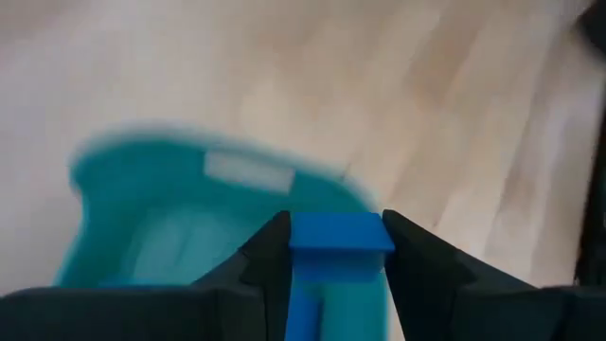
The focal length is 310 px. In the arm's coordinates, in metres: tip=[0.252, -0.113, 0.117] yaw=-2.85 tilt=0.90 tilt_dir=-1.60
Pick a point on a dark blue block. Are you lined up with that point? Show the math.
Dark blue block: at (342, 235)
Spot straight below the gripper: (334, 227)
Gap right in the picture ≈ -0.007 m (as if seen from straight overhead; perspective puts the point's pixel right of the landing spot)
Gap up in the picture ≈ -0.008 m
Picture right, in the arm's axes = (cos(yaw), sin(yaw)) = (cos(-2.85), sin(-2.85)) = (-0.958, -0.287)
Picture up, in the arm's axes = (-sin(yaw), cos(yaw)) = (0.287, -0.958)
Move = gap right × picture right + gap up × picture up = -0.007 × (-0.958, -0.287) + (-0.008) × (0.287, -0.958) = (0.004, 0.010) m
New position = tip + move = (0.252, -0.113) + (0.004, 0.010) = (0.256, -0.103) m
Distance to move = √(0.004² + 0.010²) = 0.011 m
Lined up (within 0.02 m)? 0.011 < 0.02, so yes
